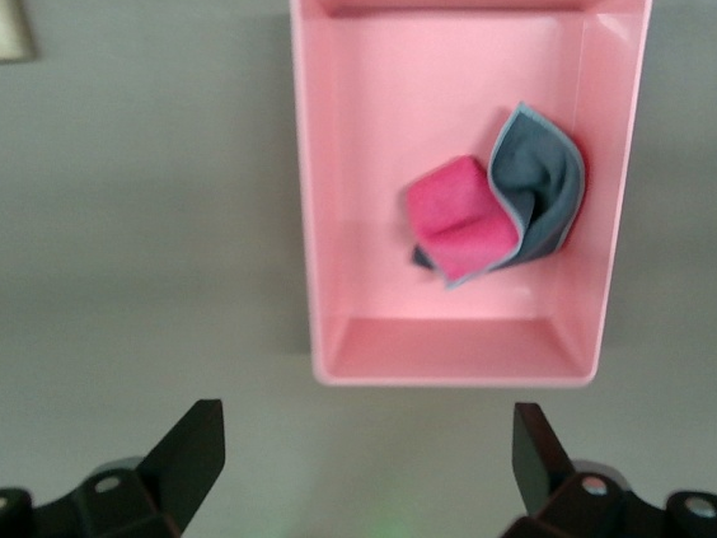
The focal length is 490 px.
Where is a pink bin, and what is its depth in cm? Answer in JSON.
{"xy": [354, 309], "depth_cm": 51.1}
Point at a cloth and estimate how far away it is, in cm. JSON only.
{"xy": [497, 209], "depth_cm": 45.4}
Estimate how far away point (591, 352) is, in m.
0.43
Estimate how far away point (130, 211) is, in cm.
48.0
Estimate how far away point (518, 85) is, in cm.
44.0
